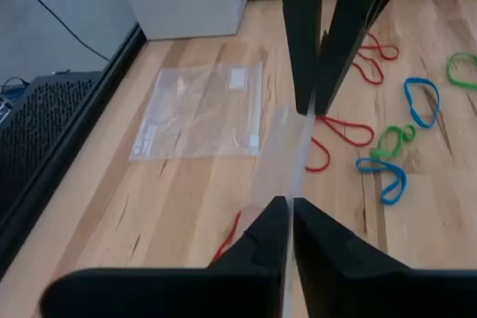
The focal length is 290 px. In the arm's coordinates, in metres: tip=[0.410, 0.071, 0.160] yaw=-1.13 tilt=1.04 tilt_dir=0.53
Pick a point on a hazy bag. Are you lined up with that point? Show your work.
Hazy bag: at (202, 114)
Spot straight below the gripper: (306, 306)
Error right in the picture ~ -0.112 m
Error up in the picture ~ 0.223 m
Picture right, in the arm's axes = (cos(yaw), sin(yaw)) = (cos(-1.13), sin(-1.13)) = (0.427, -0.904)
Picture up, in the arm's axes = (-sin(yaw), cos(yaw)) = (0.904, 0.427)
Move = error right * picture right + error up * picture up = -0.112 * (0.427, -0.904) + 0.223 * (0.904, 0.427) = (0.154, 0.196) m
Goal = tip + move = (0.410, 0.071) + (0.154, 0.196) = (0.564, 0.267) m
Length of the move = sqrt(0.154**2 + 0.196**2) = 0.249 m
Lined up (within 0.02 m)? 0.249 >= 0.02, so no
